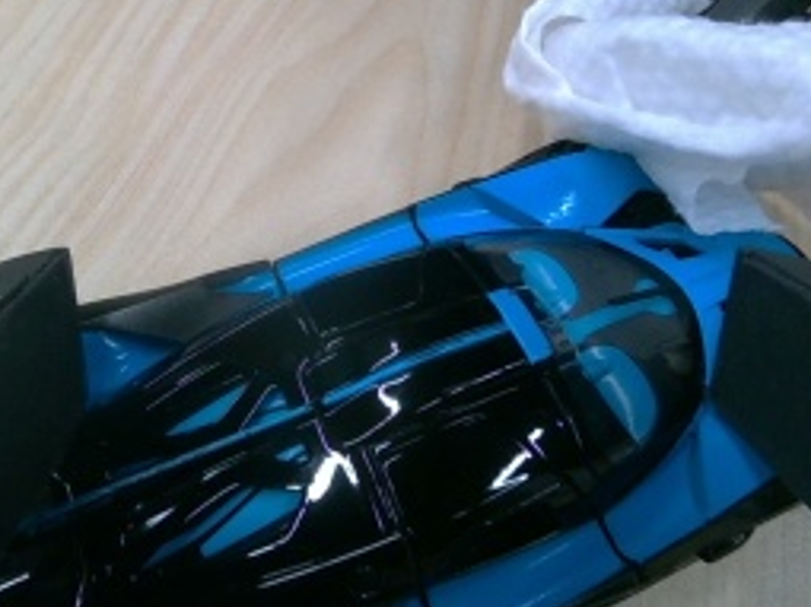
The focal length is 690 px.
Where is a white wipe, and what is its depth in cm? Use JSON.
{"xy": [806, 106], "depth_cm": 9.5}
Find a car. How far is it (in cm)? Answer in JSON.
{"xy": [402, 430], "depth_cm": 8.4}
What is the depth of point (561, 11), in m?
0.121
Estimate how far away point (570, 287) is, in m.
0.106
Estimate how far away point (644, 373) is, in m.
0.098
